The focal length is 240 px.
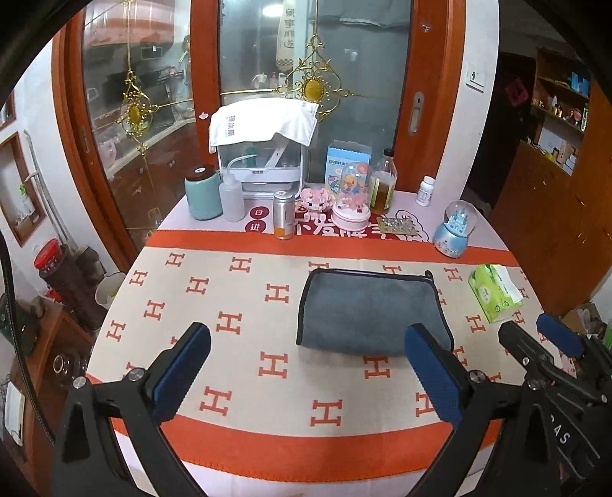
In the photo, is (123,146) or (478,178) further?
(478,178)

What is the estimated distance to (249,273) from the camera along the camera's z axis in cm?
49.6

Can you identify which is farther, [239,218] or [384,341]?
[239,218]

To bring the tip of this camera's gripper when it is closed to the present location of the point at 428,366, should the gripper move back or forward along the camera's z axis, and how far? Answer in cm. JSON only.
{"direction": "back", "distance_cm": 4.7}

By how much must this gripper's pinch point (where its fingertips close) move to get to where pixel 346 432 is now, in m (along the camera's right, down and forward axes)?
(0.063, 0.226, 0.148)

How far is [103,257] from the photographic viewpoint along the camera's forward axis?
1.09 meters

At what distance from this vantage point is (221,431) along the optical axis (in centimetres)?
26.9

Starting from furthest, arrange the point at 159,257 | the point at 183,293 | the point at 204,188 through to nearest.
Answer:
1. the point at 204,188
2. the point at 159,257
3. the point at 183,293

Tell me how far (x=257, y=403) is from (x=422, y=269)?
0.46 meters

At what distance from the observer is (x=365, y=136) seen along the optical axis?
2.359 feet

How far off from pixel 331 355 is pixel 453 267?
0.41 meters

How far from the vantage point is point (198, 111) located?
0.61 meters

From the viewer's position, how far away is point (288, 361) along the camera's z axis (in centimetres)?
36.4

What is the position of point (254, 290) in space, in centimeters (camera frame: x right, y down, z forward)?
(-10.0, 6.3, 46.6)

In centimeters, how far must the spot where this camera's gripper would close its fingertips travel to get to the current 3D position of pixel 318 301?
31.1

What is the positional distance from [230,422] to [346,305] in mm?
294

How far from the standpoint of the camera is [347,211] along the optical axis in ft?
1.96

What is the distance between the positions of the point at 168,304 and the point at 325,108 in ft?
2.33

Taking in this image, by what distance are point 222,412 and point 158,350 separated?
0.17 m

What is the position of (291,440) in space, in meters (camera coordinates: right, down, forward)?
(-0.019, 0.266, 0.268)

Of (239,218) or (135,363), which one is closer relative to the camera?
(135,363)

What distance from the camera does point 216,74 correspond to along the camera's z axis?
532 millimetres

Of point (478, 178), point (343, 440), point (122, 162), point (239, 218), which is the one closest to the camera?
point (343, 440)

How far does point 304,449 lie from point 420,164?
0.90 meters

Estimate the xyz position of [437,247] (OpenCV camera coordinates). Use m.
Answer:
(0.361, -0.031, 0.569)

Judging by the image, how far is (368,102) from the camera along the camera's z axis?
62.6 cm

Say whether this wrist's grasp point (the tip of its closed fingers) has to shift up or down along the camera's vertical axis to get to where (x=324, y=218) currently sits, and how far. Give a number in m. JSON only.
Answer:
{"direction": "up", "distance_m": 0.146}
